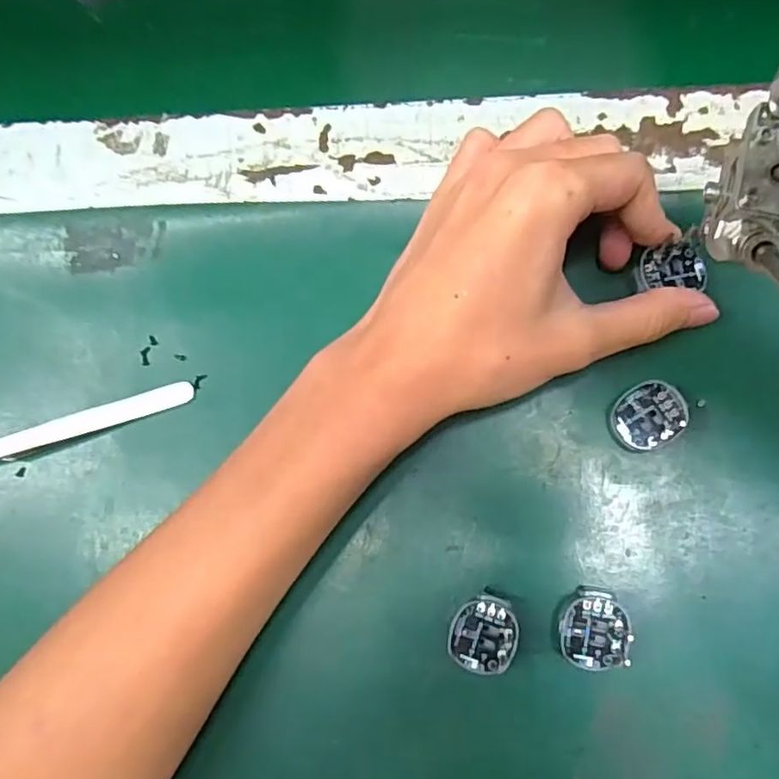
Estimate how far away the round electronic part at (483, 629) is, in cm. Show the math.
Edge pixels: (483, 592), (483, 675)
Real size ≈ 3.2 cm
Size in pixels = 675 - 592 = 83 px
Focal length ≈ 620 px
Distance = focal length · real size / size in pixels = 620 · 3.2 / 83 = 23.9 cm
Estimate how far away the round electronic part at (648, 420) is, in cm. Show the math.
Edge pixels: (608, 415), (690, 415)
Real size ≈ 3.2 cm
Size in pixels = 690 - 608 = 82 px
Distance = focal length · real size / size in pixels = 620 · 3.2 / 82 = 24.2 cm
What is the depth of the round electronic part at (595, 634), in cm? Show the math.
Edge pixels: (595, 588), (595, 672)
Real size ≈ 3.2 cm
Size in pixels = 672 - 588 = 84 px
Distance = focal length · real size / size in pixels = 620 · 3.2 / 84 = 23.6 cm
